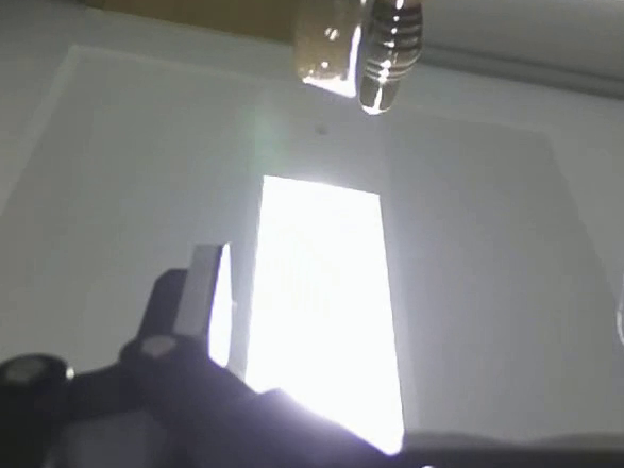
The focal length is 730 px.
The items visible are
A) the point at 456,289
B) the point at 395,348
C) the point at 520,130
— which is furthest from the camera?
the point at 520,130

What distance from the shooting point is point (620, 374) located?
1.128 meters

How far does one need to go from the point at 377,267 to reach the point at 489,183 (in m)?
0.374

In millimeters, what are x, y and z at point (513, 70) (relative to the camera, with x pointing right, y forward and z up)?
(767, 2768, 624)

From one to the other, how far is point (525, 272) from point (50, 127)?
0.873m

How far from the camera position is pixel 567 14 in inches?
104.50

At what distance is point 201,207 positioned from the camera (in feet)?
3.967

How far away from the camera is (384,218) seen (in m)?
1.285

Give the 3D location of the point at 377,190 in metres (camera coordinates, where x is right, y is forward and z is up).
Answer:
(0.120, 1.339, 0.080)

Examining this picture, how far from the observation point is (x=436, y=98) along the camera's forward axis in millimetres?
2554

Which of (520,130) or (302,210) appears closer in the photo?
(302,210)

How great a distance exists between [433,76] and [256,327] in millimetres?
1854

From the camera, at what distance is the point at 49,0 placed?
252.5 centimetres

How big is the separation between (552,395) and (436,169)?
1.695 ft

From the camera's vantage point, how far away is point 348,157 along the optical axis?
1.401m

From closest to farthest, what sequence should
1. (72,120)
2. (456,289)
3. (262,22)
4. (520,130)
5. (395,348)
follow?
(395,348) → (456,289) → (72,120) → (520,130) → (262,22)

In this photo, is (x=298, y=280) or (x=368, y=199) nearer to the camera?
(x=298, y=280)

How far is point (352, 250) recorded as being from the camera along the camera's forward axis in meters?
1.205

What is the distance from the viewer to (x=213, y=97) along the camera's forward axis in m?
1.460

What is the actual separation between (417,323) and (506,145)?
60.2 centimetres

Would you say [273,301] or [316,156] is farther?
[316,156]

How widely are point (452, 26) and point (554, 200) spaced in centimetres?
142.2

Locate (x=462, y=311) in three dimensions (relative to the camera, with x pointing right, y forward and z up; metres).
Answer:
(0.234, 1.159, -0.119)
